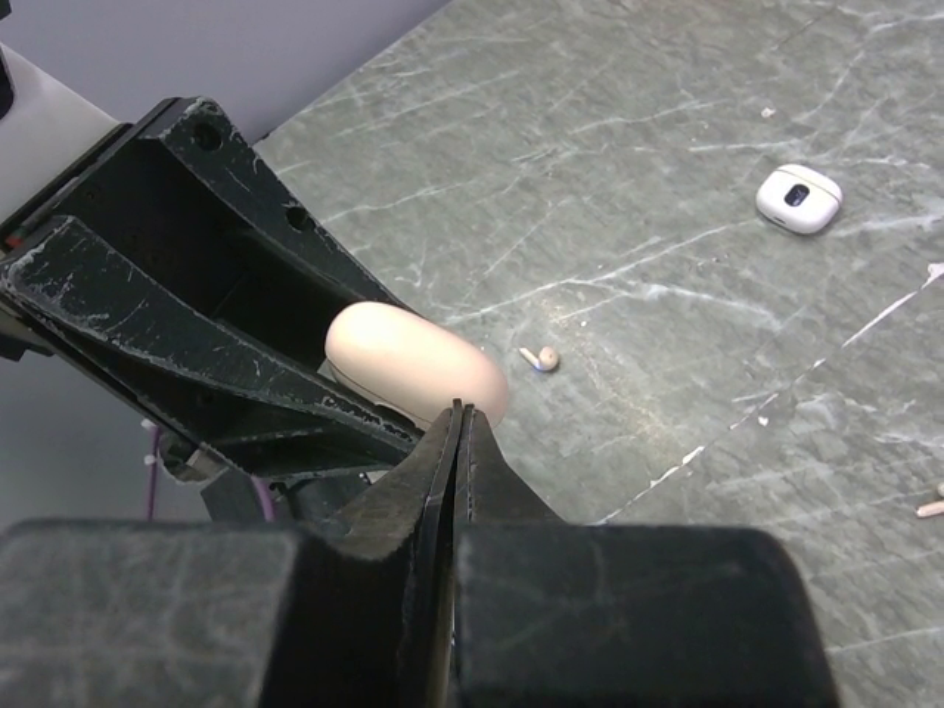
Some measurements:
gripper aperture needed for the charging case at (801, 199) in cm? 5.2cm
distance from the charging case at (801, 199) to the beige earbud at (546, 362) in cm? 21.7cm
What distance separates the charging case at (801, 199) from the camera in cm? 41.4cm
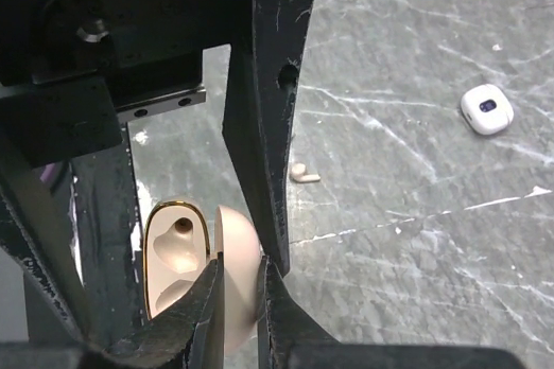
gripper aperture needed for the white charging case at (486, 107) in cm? 4.5cm
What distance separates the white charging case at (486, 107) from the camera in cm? 43.7cm
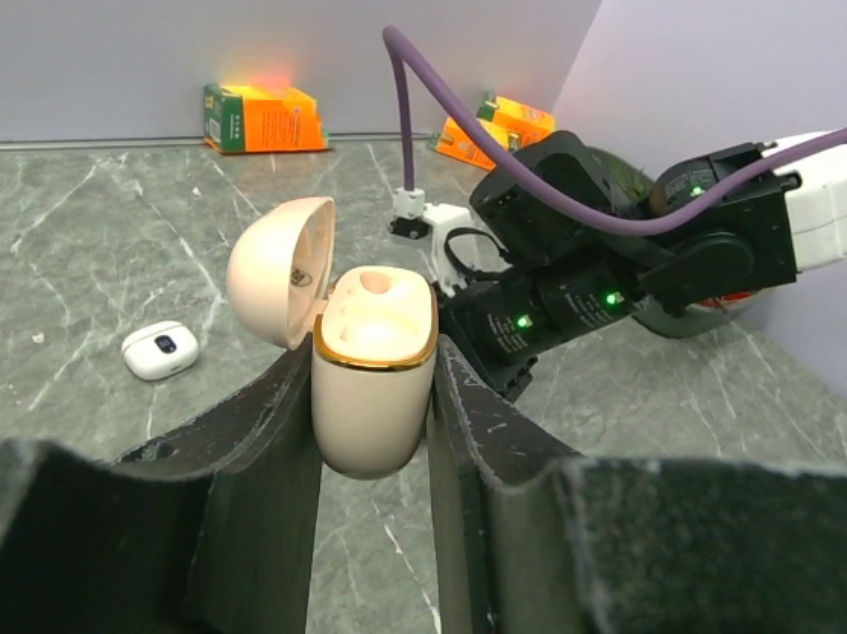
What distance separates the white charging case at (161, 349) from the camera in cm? 45.2cm
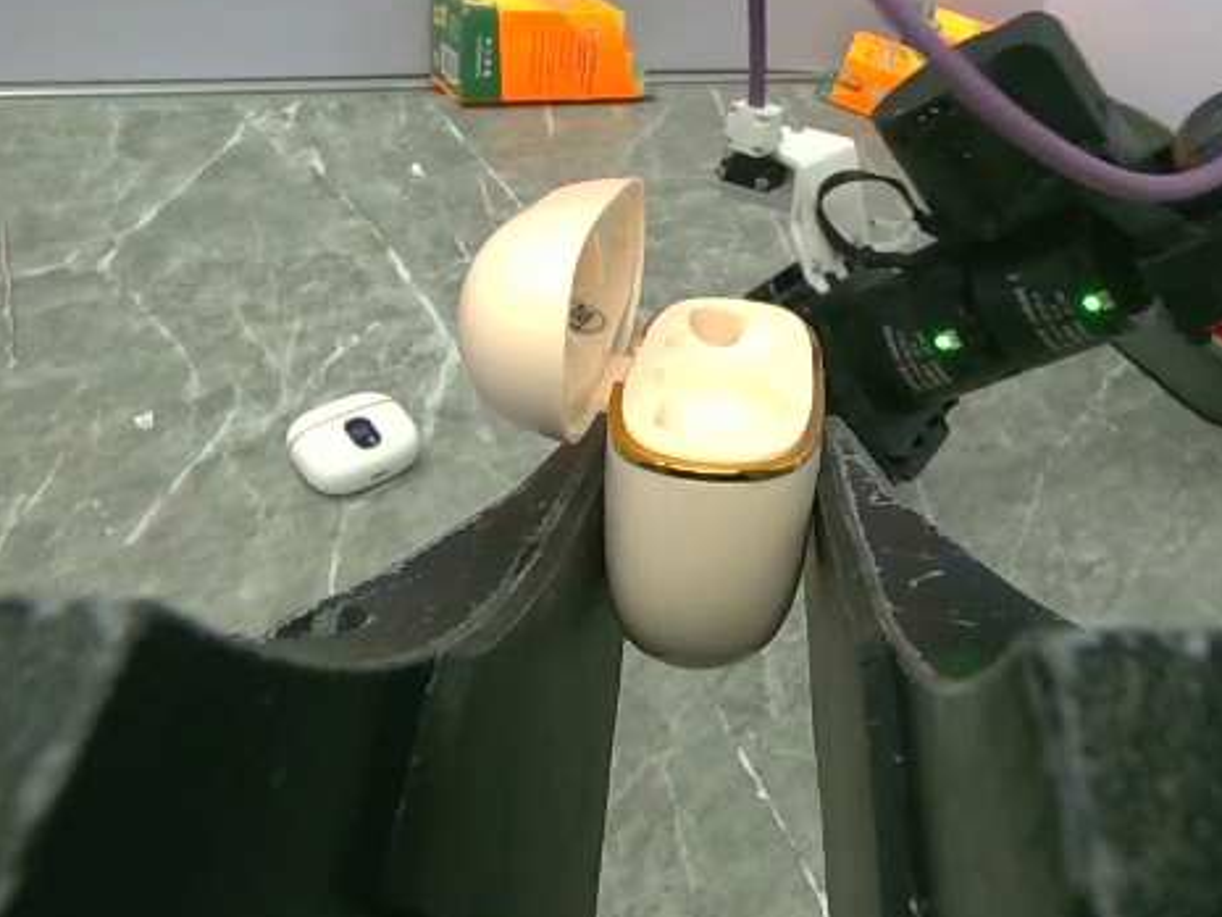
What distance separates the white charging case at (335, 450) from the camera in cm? 45.0cm
